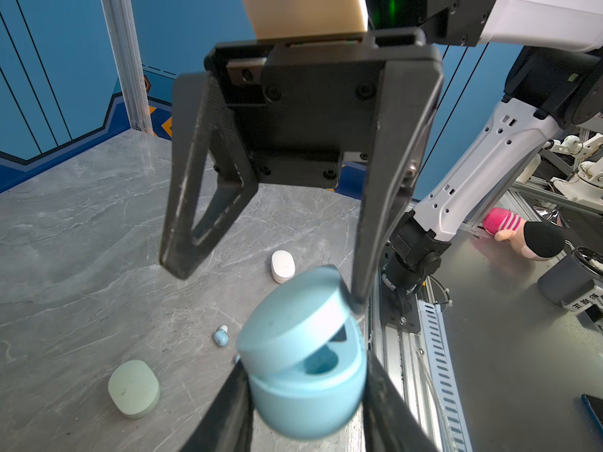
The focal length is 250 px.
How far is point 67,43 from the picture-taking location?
1.787 feet

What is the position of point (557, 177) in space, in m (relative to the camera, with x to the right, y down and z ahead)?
(1.163, -0.207, 1.114)

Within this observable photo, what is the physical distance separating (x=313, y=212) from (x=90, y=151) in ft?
1.822

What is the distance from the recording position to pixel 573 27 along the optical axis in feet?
0.719

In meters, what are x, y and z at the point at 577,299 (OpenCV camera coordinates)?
(0.579, 0.143, 0.519)

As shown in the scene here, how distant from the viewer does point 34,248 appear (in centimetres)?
41.8

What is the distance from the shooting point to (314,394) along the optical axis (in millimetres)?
70

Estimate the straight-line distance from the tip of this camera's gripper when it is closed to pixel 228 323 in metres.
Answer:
0.331

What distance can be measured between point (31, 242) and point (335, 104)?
558mm

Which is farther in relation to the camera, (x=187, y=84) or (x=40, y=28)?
(x=40, y=28)

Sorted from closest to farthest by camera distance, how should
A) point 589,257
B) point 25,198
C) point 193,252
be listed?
point 193,252 → point 25,198 → point 589,257

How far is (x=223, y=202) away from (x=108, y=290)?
0.375 metres

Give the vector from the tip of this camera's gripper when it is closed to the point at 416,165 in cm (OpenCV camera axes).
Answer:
(5.1, -7.5, 1.9)

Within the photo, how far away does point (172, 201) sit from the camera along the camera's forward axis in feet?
0.322

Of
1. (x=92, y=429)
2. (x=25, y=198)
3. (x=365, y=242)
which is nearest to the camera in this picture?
(x=365, y=242)

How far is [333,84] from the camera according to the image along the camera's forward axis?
0.103 m

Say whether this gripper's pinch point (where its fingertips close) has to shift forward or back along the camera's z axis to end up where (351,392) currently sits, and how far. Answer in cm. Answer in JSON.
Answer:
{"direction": "back", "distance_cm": 2.1}

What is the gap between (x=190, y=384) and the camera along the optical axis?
32.9 cm

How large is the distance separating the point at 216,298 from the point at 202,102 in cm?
36.3

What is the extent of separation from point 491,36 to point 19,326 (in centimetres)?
59.7

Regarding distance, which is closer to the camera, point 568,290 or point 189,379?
point 189,379

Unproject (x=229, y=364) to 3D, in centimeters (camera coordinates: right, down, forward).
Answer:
(-9.8, 17.7, 35.3)

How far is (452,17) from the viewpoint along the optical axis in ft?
0.509

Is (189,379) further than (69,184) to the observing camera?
No

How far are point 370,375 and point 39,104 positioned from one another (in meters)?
0.767

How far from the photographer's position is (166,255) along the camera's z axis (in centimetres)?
9.4

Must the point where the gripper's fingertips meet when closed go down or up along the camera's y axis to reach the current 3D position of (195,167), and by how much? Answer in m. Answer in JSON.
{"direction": "up", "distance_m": 0.071}
